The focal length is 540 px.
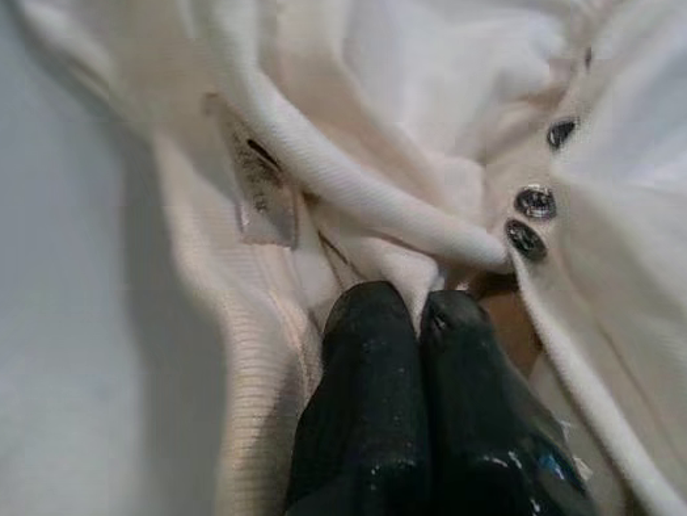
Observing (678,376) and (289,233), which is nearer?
(678,376)

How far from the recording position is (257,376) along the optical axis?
80mm

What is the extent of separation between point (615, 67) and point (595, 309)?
51 millimetres

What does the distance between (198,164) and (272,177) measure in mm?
15

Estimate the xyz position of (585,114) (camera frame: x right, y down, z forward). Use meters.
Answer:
(0.049, -0.029, 0.105)

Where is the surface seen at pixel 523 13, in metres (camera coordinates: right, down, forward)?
(0.044, -0.059, 0.127)

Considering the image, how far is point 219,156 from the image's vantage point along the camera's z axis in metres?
0.105

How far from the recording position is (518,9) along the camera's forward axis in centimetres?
12.7

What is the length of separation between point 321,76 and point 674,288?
0.070 m

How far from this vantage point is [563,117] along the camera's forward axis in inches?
4.32

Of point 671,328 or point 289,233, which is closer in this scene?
point 671,328

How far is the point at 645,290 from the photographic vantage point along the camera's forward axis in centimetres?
8.3

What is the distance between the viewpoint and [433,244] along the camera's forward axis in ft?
0.313

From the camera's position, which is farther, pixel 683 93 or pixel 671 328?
pixel 683 93

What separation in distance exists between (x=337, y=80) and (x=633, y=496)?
0.276 feet

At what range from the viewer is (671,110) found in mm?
105

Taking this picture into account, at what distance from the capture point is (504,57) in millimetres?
121

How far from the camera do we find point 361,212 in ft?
0.308

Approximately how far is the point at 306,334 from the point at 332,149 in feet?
0.107

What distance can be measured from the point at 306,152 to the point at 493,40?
6.3 centimetres

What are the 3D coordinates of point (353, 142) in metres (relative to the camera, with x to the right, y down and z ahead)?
(0.002, -0.022, 0.104)
